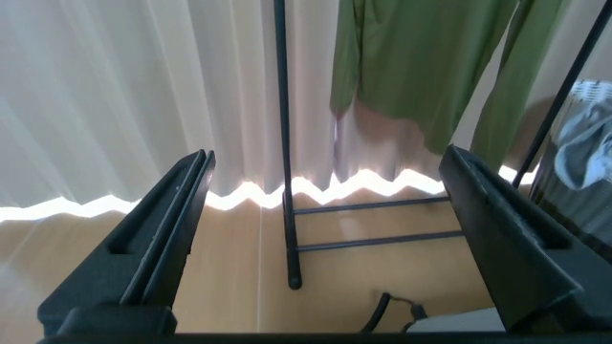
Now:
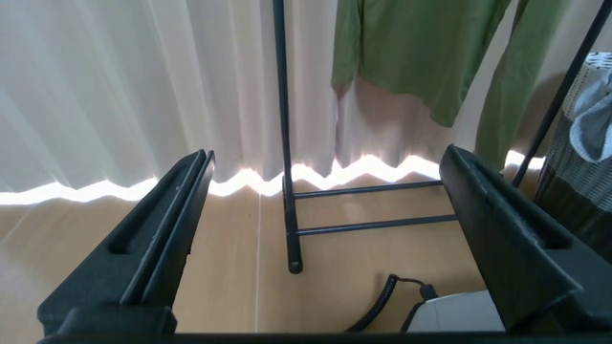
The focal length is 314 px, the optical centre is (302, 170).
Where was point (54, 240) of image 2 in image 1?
[61, 254]
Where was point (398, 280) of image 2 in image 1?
[391, 299]
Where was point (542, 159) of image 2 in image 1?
[533, 176]
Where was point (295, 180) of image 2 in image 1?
[294, 193]
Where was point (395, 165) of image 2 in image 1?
[391, 179]
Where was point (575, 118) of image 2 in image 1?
[559, 146]
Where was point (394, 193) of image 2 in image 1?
[390, 210]
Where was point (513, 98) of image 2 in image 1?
[502, 133]
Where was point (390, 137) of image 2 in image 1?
[386, 152]
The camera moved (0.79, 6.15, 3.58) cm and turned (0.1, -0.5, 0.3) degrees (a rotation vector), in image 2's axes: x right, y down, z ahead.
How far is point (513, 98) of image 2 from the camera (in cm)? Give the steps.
Match in image 1: (502, 133)
Lens distortion: small
Corrected for the turn = (502, 133) rotated by (-0.1, 0.5, -0.3) degrees = (506, 132)
Parallax in y = 132 - 98 = 34 px
Pixels from centre = 132 - 170 = -38 px
Depth = (focal length · move down - pixels from centre · move ahead) / parallax = (314 · 6.15 - (-38) · 3.58) / 34 = (1931.1 - (-136.04)) / 34 = 2067.14 / 34 = 60.8 cm
